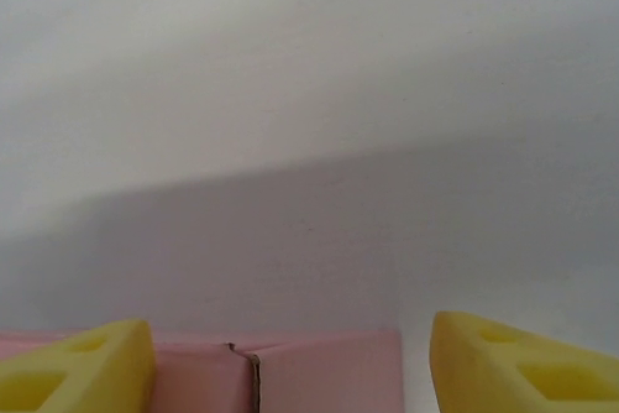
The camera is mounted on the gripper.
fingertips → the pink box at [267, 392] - 0.01 m.
